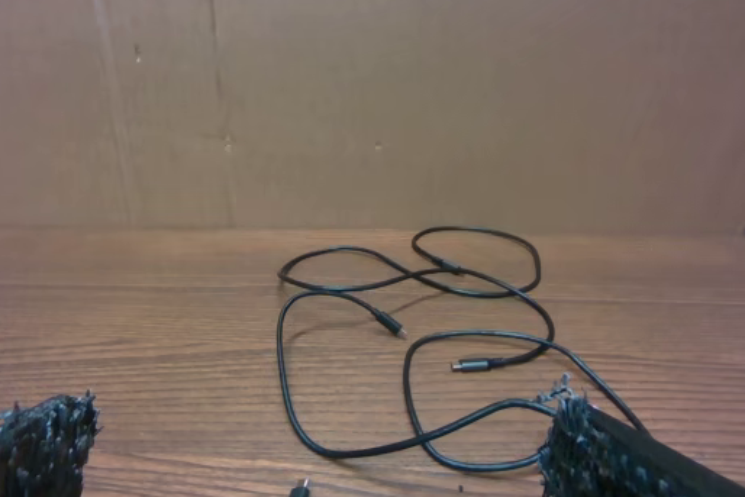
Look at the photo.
(1) What lateral offset do the fingertips have to make up to be aligned with the thin pin plug near (297, 490)? A rough figure will do.
Solution: left 17 millimetres
(2) What is the forward (approach-axis) distance from the jaw tips to the thin pin plug near (297, 490)?
(1) 283 millimetres
(2) 185 millimetres
(3) 79 millimetres
(4) 121 millimetres
Solution: (4)
(3) up or down in the picture so the gripper points at the thin pin plug near (297, 490)
(1) up
(2) down
Solution: (2)
